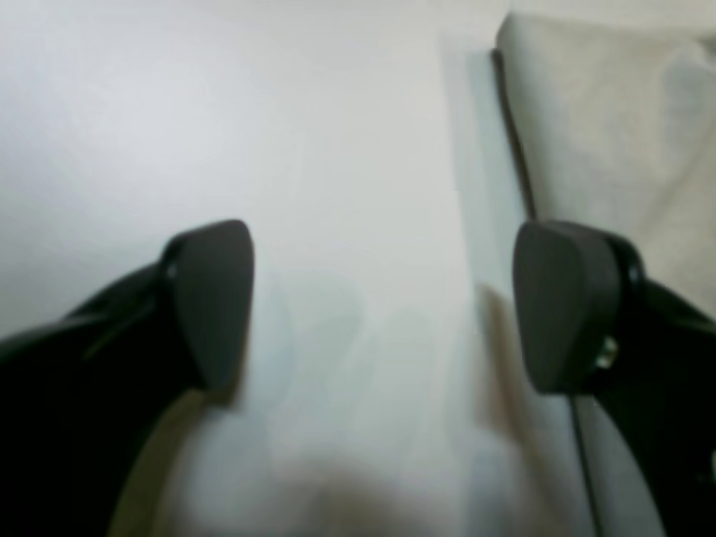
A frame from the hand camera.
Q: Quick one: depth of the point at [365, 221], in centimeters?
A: approx. 12.8 centimeters
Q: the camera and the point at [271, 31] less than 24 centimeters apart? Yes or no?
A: yes
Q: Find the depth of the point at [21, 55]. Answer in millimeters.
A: approx. 109 millimeters
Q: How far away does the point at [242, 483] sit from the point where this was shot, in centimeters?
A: approx. 11.0 centimeters
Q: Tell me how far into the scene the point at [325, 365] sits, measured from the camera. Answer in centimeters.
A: approx. 12.0 centimeters
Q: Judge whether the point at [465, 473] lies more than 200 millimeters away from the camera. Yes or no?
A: no
